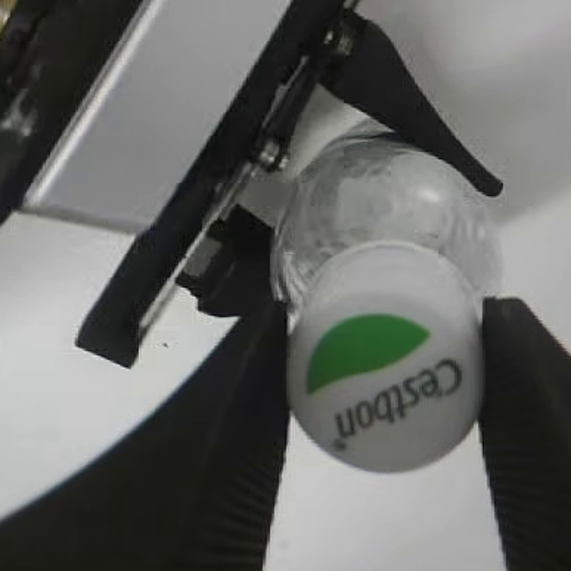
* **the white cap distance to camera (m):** 0.11
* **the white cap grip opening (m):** 0.03
